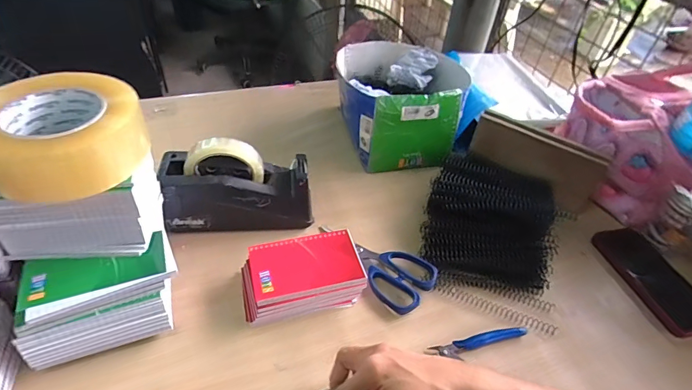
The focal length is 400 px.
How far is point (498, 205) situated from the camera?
56.5cm

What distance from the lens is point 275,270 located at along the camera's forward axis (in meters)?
0.47

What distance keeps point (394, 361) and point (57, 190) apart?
32.1 cm

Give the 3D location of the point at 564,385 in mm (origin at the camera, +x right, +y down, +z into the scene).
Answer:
(253, 220, 462)

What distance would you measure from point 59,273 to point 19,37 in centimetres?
200.0

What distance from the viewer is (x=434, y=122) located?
25.78 inches

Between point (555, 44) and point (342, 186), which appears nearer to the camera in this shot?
point (342, 186)

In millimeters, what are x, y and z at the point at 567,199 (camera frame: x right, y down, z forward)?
(363, 8, 652)

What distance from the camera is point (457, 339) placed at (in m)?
0.48

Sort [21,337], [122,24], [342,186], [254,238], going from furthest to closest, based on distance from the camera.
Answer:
[122,24], [342,186], [254,238], [21,337]

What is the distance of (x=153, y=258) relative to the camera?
421 mm

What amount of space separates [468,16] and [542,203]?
649 mm

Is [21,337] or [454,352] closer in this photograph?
[21,337]

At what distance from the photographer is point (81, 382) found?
416 millimetres

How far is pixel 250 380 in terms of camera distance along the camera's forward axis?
1.399 feet

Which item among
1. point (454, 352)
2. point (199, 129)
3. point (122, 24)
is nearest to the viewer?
point (454, 352)

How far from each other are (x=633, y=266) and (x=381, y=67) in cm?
55.3

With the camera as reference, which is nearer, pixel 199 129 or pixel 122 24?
pixel 199 129

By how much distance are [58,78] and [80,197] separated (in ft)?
0.38

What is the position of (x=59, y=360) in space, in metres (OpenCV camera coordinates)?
(-0.288, 0.165, 0.399)

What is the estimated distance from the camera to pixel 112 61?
2000 mm

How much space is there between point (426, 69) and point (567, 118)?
27.7cm

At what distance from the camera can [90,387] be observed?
413 millimetres
